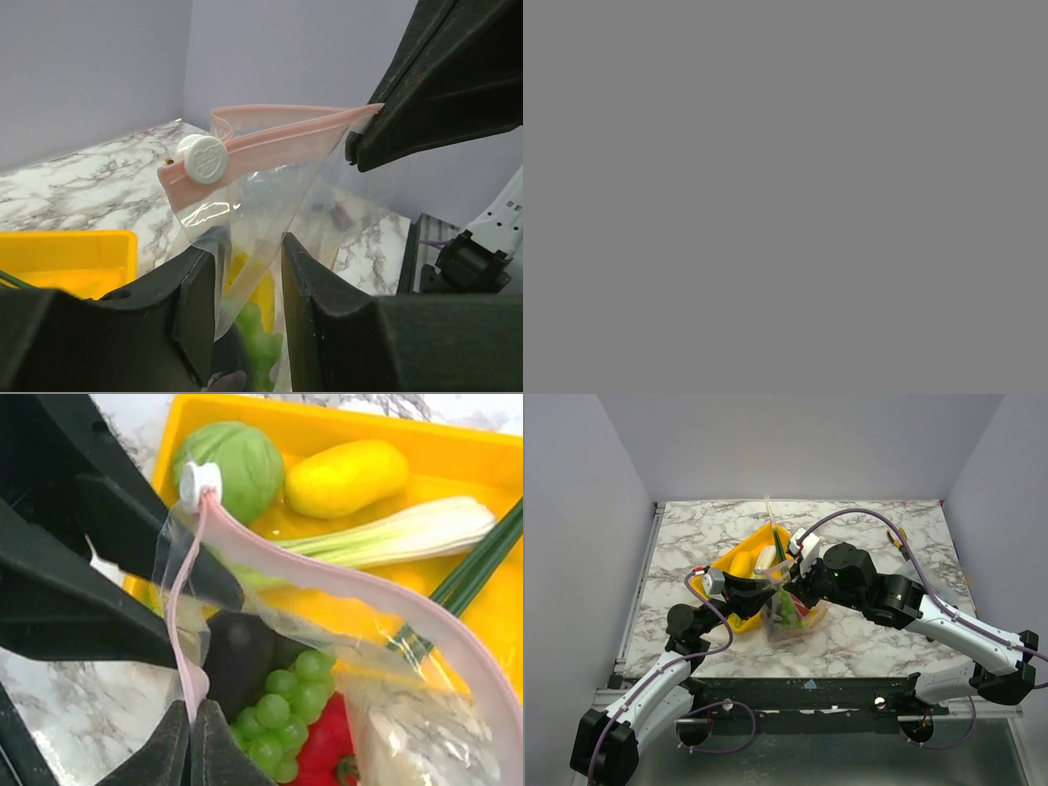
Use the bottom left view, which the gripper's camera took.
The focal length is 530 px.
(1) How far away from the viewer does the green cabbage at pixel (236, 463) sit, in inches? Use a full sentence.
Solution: In camera coordinates, the green cabbage at pixel (236, 463) has a depth of 17.6 in.
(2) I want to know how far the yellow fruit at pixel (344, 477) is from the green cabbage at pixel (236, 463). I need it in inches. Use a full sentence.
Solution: distance from the yellow fruit at pixel (344, 477) to the green cabbage at pixel (236, 463) is roughly 4.0 in
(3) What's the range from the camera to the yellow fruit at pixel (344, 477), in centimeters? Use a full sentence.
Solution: The camera is separated from the yellow fruit at pixel (344, 477) by 47.6 cm.
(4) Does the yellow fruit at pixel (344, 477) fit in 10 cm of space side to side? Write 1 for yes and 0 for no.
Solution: 1
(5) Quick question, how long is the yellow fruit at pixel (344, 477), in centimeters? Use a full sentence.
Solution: The longest visible dimension of the yellow fruit at pixel (344, 477) is 11.4 cm.
